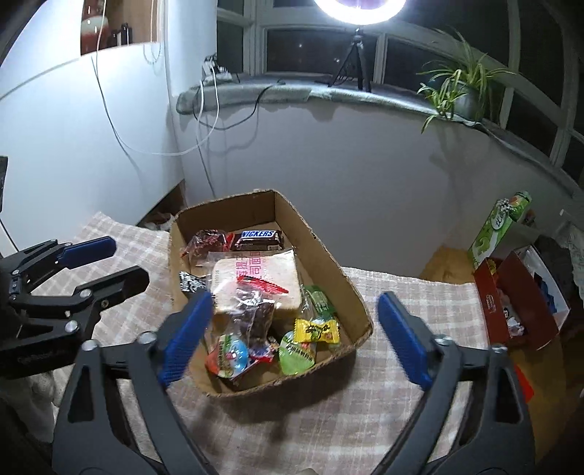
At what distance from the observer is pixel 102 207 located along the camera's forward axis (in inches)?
16.63

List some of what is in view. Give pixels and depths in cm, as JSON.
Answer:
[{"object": "colourful jelly cup", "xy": [231, 356], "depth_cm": 17.0}, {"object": "green jelly cup", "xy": [296, 356], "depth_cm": 19.0}, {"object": "dark red wrapped snack", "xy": [206, 241], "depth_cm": 28.8}, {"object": "cardboard box", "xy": [329, 256], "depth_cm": 24.6}, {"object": "black-and-white wrapper", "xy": [192, 282], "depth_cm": 24.1}, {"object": "bread packet", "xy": [281, 268], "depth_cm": 25.7}]

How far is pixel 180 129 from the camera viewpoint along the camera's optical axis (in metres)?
0.63

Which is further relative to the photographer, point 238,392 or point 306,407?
point 306,407

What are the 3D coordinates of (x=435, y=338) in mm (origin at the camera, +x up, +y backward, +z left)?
(-42, -68, -56)

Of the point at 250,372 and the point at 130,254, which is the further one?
the point at 130,254

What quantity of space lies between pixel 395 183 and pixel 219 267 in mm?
537

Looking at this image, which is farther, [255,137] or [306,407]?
[255,137]

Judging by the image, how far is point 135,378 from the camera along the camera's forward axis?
0.05m

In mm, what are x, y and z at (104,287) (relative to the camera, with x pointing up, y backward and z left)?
(-33, -92, 108)

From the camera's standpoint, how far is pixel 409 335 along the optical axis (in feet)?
0.24

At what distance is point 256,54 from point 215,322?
1360mm

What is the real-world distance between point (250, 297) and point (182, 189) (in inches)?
28.84

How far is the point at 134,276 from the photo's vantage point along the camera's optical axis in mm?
115

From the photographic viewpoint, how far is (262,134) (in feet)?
1.94

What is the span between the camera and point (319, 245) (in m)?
0.26

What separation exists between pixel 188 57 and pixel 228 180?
1.600 ft

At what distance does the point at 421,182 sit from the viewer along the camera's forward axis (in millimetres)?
563
